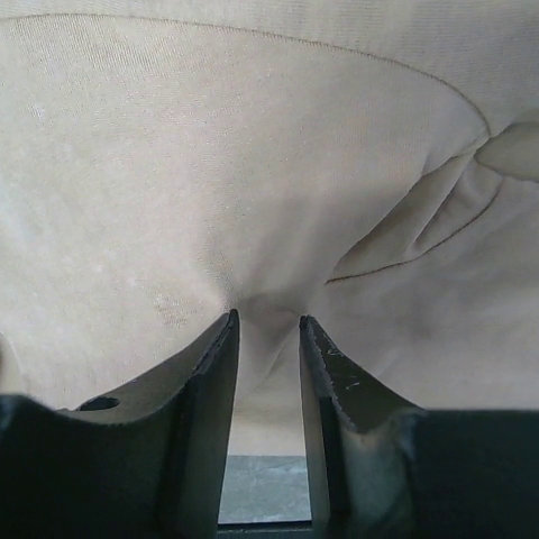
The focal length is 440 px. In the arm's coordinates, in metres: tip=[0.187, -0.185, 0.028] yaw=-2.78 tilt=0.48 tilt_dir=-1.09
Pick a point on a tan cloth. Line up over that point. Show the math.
Tan cloth: pixel (416, 173)
Spot straight below the gripper: (269, 317)
Offset right in the picture ≈ 0.042 m
Offset up in the picture ≈ 0.052 m
Picture right, in the arm's axes = (cos(yaw), sin(yaw)) = (cos(-2.78), sin(-2.78)) = (-0.935, -0.354)
Picture up, in the arm's axes = (-sin(yaw), cos(yaw)) = (0.354, -0.935)
Move = offset right * picture right + offset up * picture up = 0.042 * (-0.935, -0.354) + 0.052 * (0.354, -0.935) = (-0.021, -0.063) m
New position = tip + move = (0.187, -0.185) + (-0.021, -0.063) = (0.166, -0.248) m
Distance to move = sqrt((-0.021)^2 + (-0.063)^2) = 0.066 m
Already lined up (within 0.02 m)? 0.066 >= 0.02, so no
